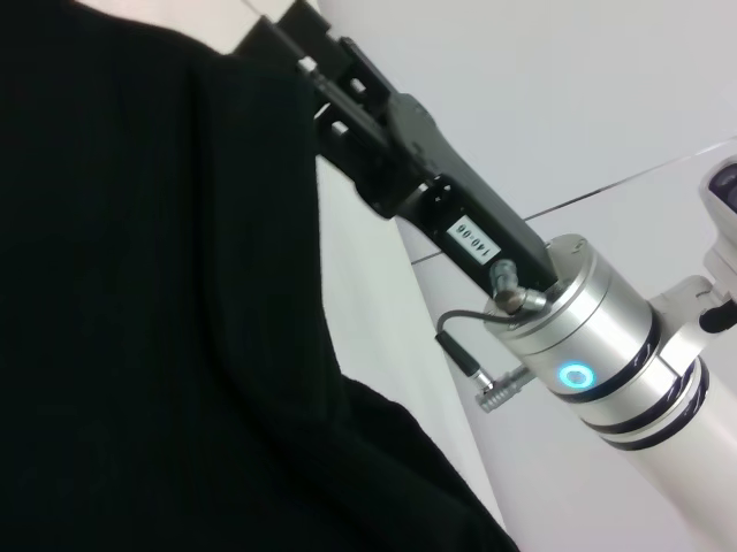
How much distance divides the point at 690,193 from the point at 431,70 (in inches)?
10.80

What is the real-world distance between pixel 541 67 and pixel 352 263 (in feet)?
1.026

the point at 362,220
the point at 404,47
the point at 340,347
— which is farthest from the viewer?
the point at 404,47

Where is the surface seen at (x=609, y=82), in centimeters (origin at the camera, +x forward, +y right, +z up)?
(66.9, 23.5, 18.8)

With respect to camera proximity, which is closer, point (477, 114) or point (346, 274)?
point (346, 274)

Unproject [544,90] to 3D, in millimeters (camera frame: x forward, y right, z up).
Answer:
(685, 177, 185)

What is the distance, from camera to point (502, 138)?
0.697 meters

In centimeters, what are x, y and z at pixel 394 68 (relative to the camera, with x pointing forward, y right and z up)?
(72.1, 3.4, 21.8)

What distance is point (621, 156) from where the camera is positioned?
0.670m

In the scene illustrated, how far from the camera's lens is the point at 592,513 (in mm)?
692

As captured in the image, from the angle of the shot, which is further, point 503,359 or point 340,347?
point 503,359

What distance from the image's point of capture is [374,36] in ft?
2.380

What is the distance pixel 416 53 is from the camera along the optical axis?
0.715 meters

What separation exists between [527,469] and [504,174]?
0.976 feet

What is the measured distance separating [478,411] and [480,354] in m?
0.057

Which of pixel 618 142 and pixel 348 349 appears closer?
pixel 348 349

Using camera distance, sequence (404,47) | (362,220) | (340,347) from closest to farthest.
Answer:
(340,347) → (362,220) → (404,47)

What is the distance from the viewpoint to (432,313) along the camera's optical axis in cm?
71.7

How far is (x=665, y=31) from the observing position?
25.79 inches

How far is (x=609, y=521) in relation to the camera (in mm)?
687

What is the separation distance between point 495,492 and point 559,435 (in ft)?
0.287

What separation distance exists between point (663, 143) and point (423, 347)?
297mm

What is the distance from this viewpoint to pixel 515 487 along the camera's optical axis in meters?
0.710
